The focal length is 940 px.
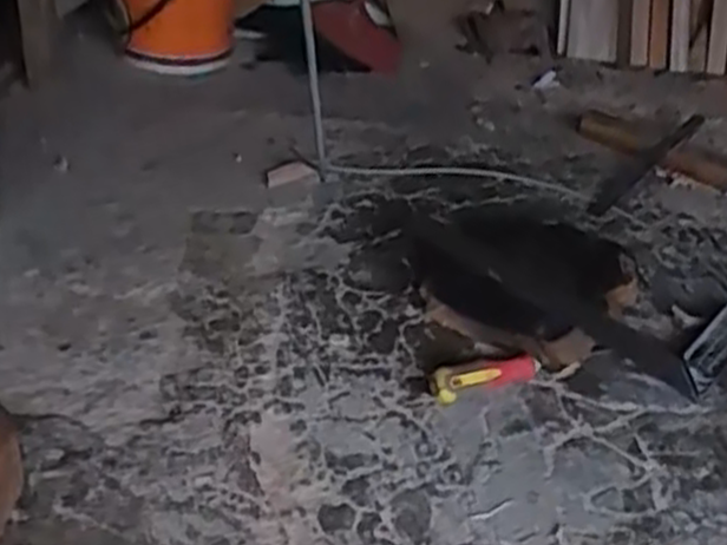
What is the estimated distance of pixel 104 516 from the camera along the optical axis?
2.323 feet

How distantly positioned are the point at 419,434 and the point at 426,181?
0.458 m

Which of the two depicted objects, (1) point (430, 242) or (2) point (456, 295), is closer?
(2) point (456, 295)

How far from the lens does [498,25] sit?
1633mm

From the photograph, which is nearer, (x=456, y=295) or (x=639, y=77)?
(x=456, y=295)

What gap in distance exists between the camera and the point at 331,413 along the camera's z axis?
835mm

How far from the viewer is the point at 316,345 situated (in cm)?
91.5

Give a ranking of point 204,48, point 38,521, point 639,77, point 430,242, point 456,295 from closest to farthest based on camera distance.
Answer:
point 38,521 < point 456,295 < point 430,242 < point 204,48 < point 639,77

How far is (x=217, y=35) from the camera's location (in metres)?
1.430

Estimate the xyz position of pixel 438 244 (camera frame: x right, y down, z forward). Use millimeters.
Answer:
(85, -31, 1060)

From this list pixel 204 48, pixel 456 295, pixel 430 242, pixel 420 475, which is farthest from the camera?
pixel 204 48

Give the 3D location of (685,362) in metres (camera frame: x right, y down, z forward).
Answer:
(0.316, 0.089, 0.909)

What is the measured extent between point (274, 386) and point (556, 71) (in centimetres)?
95.5

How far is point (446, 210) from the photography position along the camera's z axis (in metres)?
1.145

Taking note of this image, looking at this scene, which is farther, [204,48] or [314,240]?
[204,48]

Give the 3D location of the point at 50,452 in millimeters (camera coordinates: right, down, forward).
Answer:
(-245, 141, 758)

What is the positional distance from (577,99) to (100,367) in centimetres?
91.0

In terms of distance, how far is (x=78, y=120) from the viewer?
1.243 meters

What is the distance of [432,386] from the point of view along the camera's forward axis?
847 millimetres

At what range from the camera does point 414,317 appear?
957 millimetres

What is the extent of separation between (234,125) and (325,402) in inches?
22.00

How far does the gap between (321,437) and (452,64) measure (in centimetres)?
94.2

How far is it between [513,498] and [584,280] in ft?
1.029
